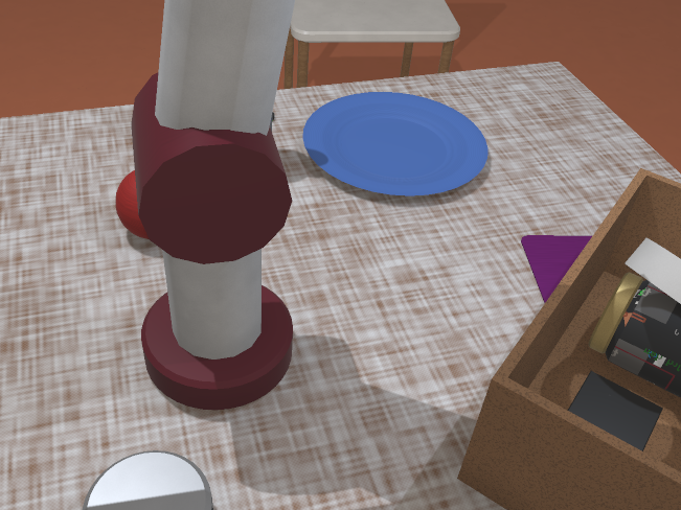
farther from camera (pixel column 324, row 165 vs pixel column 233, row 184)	Pixel column 324, row 165
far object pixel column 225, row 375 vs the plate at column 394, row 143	The plate at column 394, row 143
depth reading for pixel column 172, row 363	56.0cm
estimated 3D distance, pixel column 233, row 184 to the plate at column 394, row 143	45.7cm
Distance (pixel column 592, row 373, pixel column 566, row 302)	5.6cm
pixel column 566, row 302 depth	55.8cm
